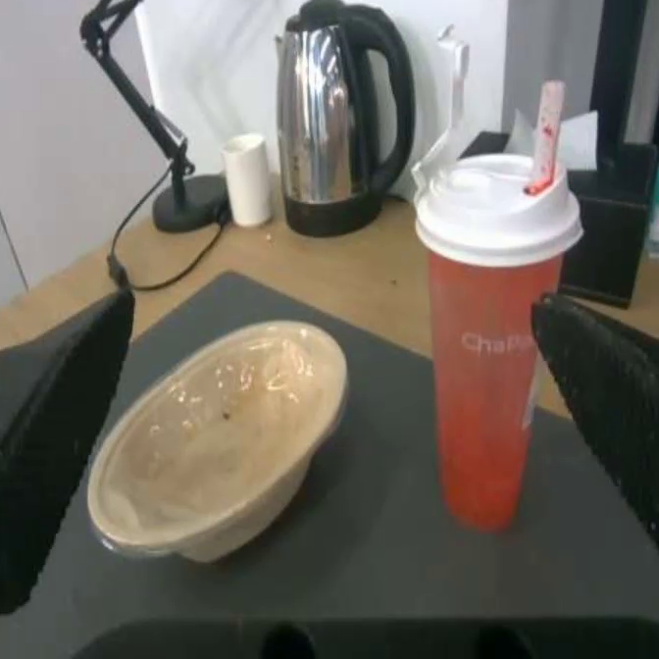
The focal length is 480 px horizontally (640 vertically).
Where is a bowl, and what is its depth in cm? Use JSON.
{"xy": [222, 433], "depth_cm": 41.6}
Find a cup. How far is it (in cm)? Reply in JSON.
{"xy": [492, 385], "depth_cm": 29.1}
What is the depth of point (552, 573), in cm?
31.7
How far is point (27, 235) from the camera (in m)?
1.138
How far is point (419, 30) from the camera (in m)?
0.654
